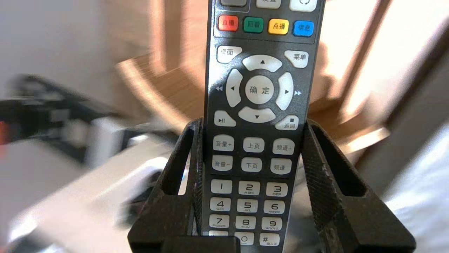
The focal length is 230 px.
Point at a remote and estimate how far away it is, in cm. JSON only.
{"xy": [264, 31], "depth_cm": 10.0}
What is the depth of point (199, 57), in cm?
38.0
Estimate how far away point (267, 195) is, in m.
0.118
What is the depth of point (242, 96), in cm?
10.8
